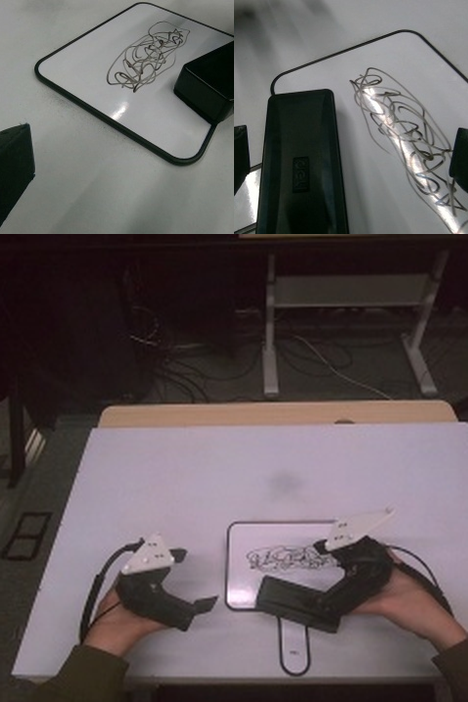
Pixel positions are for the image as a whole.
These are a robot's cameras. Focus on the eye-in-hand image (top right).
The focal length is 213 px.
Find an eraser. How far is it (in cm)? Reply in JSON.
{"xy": [301, 165], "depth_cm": 12.7}
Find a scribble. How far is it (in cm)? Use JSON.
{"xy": [403, 141], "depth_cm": 15.9}
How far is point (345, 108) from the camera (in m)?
0.180
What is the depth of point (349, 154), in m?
0.159
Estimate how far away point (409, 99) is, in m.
0.178
